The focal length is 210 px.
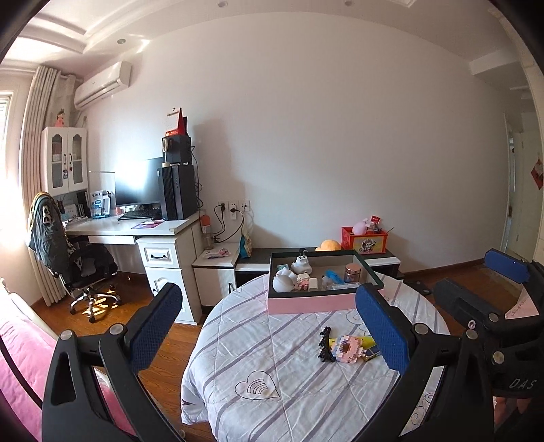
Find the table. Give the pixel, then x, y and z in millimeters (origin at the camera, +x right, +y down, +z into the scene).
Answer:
[272, 377], at (9, 257, 280)

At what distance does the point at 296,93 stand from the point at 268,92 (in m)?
0.22

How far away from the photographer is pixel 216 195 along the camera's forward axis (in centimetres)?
164.3

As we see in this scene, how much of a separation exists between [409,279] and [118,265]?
10.301 feet

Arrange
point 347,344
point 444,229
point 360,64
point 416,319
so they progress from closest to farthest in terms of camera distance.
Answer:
point 347,344
point 416,319
point 360,64
point 444,229

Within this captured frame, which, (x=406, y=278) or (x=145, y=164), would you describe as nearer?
(x=145, y=164)

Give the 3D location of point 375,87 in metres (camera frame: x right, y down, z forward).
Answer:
(0.948, -1.185, 1.355)

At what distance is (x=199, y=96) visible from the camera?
4.794 feet

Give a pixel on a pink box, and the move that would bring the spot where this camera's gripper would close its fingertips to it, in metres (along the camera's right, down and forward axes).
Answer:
[311, 303], offset (0.103, 0.148, 0.320)

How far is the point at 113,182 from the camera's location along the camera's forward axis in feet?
5.52

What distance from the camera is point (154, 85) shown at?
143.7 centimetres

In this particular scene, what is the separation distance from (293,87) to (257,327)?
1676mm

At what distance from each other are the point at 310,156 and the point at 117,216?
1847 mm

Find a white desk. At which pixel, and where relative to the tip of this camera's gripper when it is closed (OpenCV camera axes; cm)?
(163, 235), offset (-63.0, 3.5, 103.8)

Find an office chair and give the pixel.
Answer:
[82, 269]

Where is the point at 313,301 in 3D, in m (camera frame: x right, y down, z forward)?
(0.108, 0.178, 0.449)

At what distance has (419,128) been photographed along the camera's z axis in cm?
140.0

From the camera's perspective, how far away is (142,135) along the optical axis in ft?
5.09

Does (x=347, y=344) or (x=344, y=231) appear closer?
(x=347, y=344)

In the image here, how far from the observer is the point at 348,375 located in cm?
26.7

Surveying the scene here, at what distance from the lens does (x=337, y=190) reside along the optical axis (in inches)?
62.37
